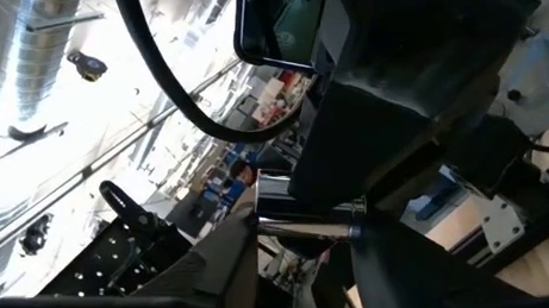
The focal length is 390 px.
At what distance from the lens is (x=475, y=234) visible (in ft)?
1.792

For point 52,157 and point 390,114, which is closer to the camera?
point 390,114

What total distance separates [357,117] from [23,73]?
336.3 centimetres

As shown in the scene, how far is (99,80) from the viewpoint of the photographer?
13.042 feet

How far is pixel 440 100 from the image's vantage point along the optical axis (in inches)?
3.83

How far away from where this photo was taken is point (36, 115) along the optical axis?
10.369 feet

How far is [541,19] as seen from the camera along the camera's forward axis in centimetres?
254.9

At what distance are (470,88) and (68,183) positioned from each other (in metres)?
4.501

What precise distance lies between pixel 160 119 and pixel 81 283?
16.155ft

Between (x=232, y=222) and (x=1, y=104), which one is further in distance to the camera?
(x=1, y=104)

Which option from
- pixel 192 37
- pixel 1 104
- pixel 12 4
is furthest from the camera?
pixel 192 37

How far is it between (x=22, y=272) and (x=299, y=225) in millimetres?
5201

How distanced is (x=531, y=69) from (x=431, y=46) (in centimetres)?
272.8

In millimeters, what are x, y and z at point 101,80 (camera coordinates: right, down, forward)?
(-1805, -773, 4020)

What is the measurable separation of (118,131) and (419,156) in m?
5.074

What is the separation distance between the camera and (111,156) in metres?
4.461

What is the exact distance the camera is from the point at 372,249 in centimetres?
8.6

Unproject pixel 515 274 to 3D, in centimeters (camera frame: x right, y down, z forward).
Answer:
(29.4, 14.7, 46.7)

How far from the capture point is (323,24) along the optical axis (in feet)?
0.430

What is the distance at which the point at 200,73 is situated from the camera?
542.1 centimetres

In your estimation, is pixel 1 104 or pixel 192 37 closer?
pixel 1 104

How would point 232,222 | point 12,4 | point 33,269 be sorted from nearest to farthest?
point 232,222 < point 12,4 < point 33,269

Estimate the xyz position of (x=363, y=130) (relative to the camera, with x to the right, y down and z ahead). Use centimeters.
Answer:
(2.2, -0.6, 9.4)
